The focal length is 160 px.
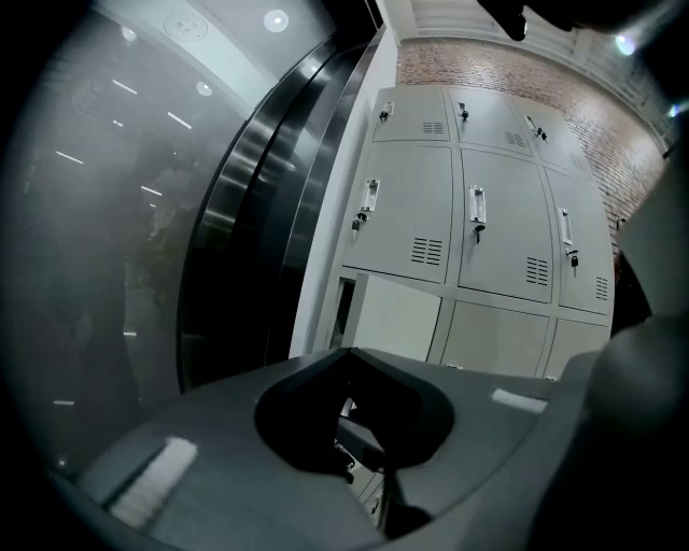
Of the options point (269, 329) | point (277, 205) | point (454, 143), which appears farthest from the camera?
point (454, 143)

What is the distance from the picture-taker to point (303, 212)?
1.050 feet

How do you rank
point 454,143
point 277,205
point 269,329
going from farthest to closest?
1. point 454,143
2. point 277,205
3. point 269,329

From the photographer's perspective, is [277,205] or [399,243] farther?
[399,243]

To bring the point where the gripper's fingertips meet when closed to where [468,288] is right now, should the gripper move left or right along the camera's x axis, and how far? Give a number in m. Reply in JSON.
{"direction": "right", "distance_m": 0.271}

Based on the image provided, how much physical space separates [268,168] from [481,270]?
1.943 feet

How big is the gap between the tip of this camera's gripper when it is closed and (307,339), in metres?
0.360

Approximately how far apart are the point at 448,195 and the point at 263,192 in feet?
1.555

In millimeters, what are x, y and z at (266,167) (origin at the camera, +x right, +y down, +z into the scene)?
(-219, -295, 377)

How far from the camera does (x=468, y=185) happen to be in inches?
13.35

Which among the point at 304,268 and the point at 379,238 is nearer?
the point at 304,268

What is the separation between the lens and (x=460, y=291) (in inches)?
12.61

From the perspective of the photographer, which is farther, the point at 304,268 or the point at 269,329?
the point at 304,268

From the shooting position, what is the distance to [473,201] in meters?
0.331

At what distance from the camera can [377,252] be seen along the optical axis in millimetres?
408

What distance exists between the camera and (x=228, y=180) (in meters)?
0.333

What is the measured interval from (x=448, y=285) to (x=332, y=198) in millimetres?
367

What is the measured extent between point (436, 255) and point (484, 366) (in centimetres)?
28.4

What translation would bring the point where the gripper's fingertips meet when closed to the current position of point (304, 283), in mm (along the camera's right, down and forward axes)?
(-108, -29, 275)

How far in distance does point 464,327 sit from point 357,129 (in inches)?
27.48

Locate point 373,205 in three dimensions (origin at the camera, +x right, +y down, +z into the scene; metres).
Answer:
(0.077, -0.193, 0.432)

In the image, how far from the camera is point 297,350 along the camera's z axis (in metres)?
0.391

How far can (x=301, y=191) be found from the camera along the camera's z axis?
1.009 ft

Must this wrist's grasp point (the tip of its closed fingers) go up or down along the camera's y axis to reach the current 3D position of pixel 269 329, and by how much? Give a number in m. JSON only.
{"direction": "down", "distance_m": 0.055}

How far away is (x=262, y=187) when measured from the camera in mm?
363

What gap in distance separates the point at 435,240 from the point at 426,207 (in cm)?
9.4

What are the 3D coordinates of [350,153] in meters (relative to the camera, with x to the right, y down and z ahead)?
(0.016, -0.395, 0.460)
